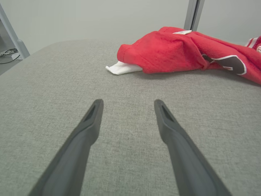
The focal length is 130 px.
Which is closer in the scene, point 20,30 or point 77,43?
point 77,43

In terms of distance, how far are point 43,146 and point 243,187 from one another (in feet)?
0.69

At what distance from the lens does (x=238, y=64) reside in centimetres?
18.9

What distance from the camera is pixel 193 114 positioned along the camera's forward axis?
169 mm

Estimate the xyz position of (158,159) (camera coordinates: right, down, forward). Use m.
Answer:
(0.029, 0.063, 0.136)

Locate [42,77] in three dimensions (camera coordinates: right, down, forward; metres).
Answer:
(-0.173, -0.040, 0.259)

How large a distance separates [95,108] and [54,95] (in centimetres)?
15.6

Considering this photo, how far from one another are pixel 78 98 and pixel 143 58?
0.387ft

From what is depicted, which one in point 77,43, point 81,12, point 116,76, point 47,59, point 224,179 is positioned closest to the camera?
point 224,179

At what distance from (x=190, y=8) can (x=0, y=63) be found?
1.61 metres

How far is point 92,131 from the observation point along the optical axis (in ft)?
0.26

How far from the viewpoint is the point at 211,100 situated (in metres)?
0.18

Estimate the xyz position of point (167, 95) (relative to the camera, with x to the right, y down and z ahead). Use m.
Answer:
(0.055, -0.005, 0.197)

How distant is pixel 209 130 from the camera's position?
15.3 centimetres

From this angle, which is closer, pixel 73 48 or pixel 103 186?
pixel 103 186

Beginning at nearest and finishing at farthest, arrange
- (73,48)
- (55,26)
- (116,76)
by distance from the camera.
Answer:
(116,76) < (73,48) < (55,26)

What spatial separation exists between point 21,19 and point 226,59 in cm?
106.2

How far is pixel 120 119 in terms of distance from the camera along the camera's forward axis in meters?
0.17

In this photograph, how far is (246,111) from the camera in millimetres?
166

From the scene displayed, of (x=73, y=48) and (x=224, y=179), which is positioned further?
(x=73, y=48)

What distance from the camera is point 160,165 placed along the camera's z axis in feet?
0.44

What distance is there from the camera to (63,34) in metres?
0.77

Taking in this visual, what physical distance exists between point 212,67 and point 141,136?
0.18m
